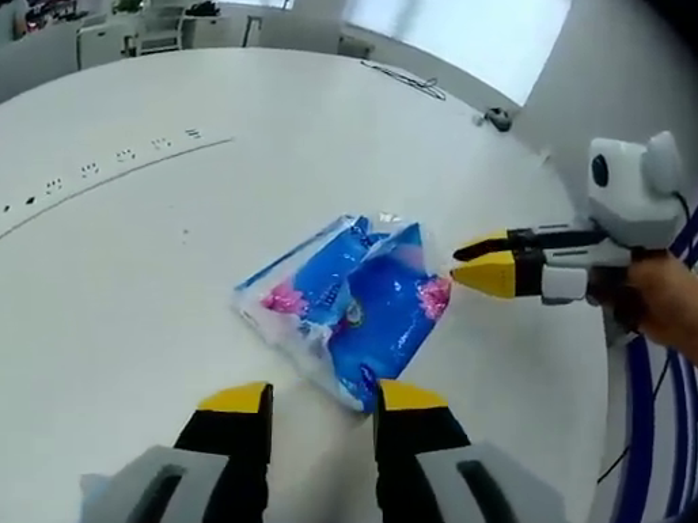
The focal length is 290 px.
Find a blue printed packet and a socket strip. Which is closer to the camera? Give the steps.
Blue printed packet: at (329, 311), depth ≈ 13.9 cm
Socket strip: at (112, 165), depth ≈ 21.5 cm
Compare the depths: 13.9 < 21.5
Answer: blue printed packet
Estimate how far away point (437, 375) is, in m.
0.171
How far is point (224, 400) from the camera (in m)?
0.091
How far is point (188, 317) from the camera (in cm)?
15.1
